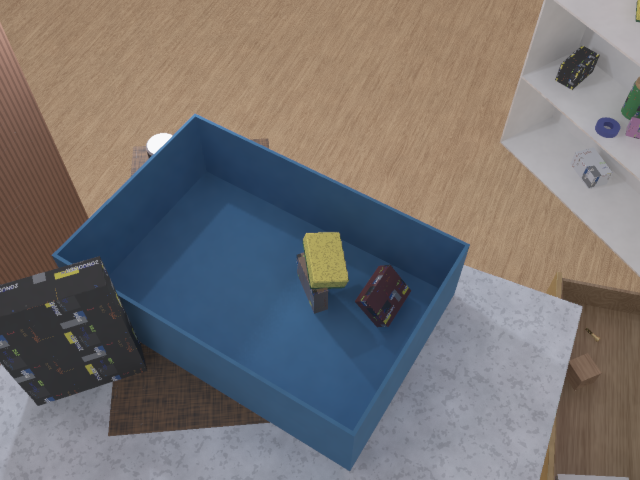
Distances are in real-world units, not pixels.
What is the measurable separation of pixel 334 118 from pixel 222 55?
0.575 metres

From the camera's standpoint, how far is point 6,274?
1707 millimetres

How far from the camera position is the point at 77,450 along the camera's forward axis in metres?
1.175

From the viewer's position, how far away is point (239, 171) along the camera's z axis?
4.736 ft

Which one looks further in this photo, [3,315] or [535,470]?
[535,470]

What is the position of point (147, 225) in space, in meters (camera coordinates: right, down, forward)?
(-0.349, -0.029, 1.408)

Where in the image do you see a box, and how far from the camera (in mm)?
(383, 296), 1278 mm

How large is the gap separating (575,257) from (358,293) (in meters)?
1.206

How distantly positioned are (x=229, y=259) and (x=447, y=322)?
0.443m

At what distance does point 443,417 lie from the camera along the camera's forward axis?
1209 millimetres

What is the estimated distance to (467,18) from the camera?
2.977 m

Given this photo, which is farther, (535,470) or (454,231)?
(454,231)

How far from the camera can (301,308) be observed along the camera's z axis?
132.5 cm

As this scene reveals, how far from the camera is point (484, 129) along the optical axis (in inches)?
102.58

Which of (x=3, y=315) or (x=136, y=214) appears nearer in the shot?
(x=3, y=315)

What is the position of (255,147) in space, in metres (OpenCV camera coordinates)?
(-0.125, -0.179, 1.345)

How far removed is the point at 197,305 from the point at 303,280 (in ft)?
0.683

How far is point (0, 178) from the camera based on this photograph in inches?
61.92
